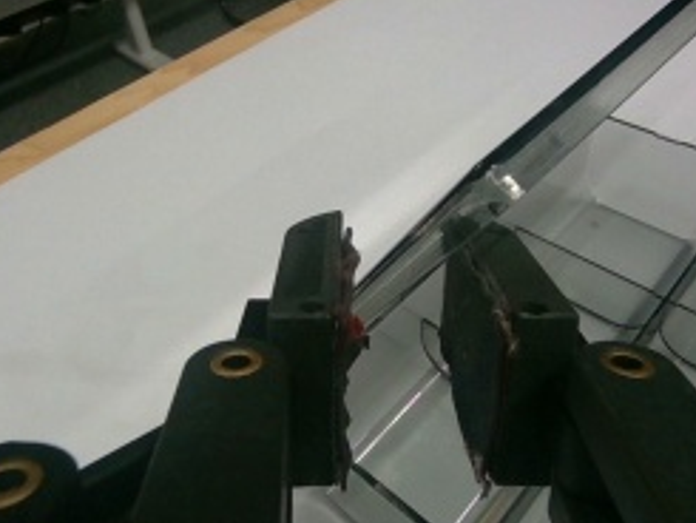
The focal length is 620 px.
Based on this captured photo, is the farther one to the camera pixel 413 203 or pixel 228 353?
pixel 413 203

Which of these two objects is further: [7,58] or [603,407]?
[7,58]

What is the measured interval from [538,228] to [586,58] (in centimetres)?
16.5

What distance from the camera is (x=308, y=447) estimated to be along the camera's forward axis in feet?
0.270

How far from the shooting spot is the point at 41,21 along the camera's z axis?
191.9cm

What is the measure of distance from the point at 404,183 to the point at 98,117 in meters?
0.229

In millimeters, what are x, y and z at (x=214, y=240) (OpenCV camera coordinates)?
(-63, -10, 290)

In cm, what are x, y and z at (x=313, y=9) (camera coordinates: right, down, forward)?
(-2.8, -20.6, 49.9)

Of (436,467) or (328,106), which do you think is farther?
(328,106)

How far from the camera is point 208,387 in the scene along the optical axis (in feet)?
0.225

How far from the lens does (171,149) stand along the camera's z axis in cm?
34.6

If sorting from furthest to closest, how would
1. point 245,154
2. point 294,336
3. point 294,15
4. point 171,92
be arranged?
point 294,15
point 171,92
point 245,154
point 294,336

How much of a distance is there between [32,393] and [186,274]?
0.078m

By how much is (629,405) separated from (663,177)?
0.711 ft

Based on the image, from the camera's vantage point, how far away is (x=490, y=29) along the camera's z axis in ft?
1.355

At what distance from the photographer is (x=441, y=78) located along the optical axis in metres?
0.374

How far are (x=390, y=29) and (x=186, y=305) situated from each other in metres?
0.262

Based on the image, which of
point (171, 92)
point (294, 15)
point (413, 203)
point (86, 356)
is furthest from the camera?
point (294, 15)

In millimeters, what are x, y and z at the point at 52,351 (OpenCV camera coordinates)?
(-122, 37, 253)

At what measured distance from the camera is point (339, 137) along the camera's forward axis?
13.35 inches

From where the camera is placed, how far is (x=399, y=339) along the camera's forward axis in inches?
8.54

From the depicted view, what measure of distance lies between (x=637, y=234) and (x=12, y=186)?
1.048 ft

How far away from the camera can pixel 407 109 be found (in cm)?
35.4
